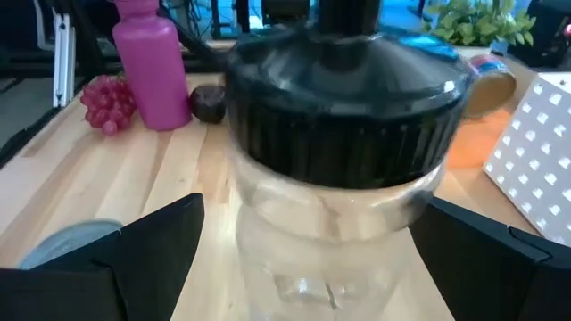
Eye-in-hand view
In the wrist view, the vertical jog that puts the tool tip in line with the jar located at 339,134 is 1.6 in up.
